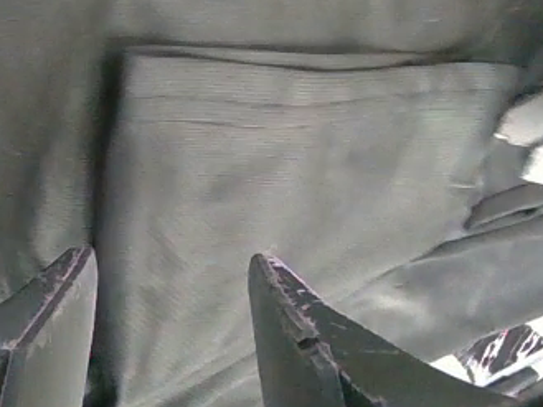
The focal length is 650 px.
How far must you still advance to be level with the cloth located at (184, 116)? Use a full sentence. The approach depth from the fingertips to the cloth located at (184, 116) is about 31 mm.
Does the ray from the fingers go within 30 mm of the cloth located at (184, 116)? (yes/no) Yes
